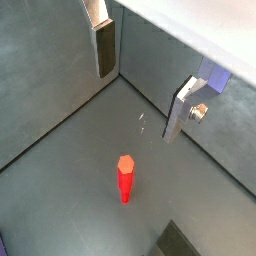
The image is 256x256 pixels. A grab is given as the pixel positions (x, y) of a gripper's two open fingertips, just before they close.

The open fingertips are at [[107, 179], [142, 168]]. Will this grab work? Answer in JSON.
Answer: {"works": true}

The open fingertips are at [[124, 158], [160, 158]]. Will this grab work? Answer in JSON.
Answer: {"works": false, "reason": "slips"}

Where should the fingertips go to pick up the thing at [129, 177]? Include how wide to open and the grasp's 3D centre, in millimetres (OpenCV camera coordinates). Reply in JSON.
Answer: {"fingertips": [[111, 176], [140, 178]], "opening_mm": 43, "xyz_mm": [1, 54, 231]}

